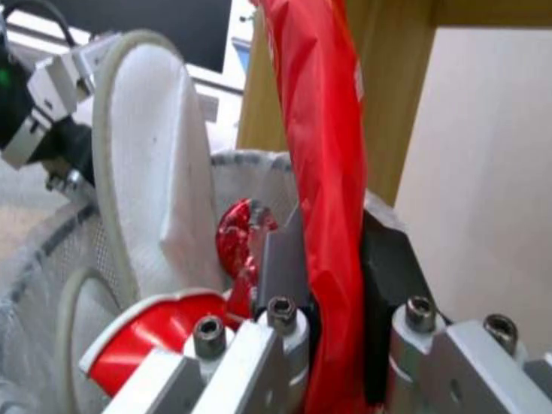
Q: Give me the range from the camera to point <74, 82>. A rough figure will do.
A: About 27 centimeters.
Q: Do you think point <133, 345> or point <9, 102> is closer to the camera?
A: Point <133, 345>.
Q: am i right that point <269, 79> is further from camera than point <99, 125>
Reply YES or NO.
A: YES.
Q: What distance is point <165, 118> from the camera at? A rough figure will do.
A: About 28 centimeters.
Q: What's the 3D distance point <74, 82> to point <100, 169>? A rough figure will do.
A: About 7 centimeters.
